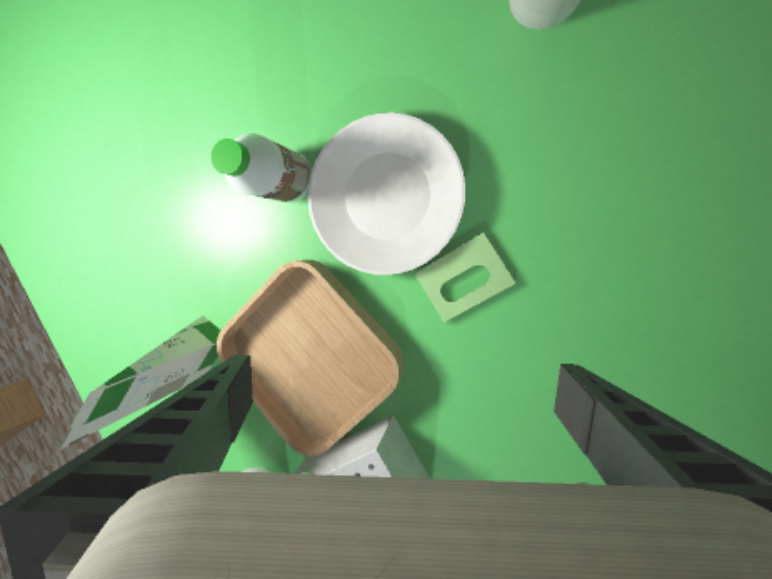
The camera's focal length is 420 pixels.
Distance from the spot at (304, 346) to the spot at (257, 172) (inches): 8.0
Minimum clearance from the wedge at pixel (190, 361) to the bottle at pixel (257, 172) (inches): 6.8
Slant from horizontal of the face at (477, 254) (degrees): 0
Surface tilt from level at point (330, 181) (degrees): 32
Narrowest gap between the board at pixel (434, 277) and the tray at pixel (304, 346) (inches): 2.2
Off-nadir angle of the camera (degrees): 14
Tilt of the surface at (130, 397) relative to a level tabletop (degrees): 90
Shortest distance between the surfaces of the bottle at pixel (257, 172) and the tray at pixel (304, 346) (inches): 2.6
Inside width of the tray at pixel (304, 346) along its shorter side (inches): 5.7
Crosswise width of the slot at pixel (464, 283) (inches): 0.9
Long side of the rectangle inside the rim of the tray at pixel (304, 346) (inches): 6.4
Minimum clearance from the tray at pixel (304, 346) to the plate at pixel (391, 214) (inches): 0.8
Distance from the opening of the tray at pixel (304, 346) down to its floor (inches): 1.1
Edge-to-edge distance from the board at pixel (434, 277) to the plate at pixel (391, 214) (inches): 0.6
